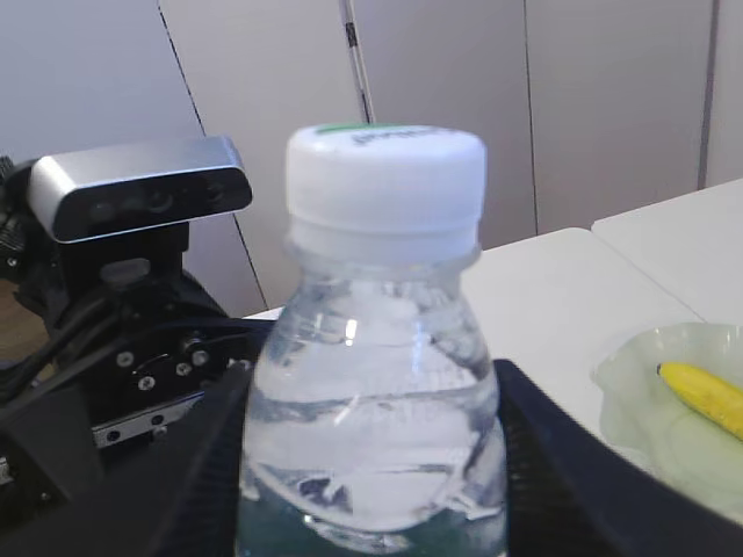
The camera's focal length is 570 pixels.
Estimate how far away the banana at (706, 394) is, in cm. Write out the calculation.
True size: about 3.7 cm
Edge pixels: (696, 410), (718, 377)
Apparent size = sqrt((718 - 696)^2 + (410 - 377)^2) = 40 px
Distance = focal length * true size / apparent size = 570 * 3.7 / 40 = 52.7 cm
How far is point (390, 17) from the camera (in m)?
1.239
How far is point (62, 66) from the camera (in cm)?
122.7
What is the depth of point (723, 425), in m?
0.518
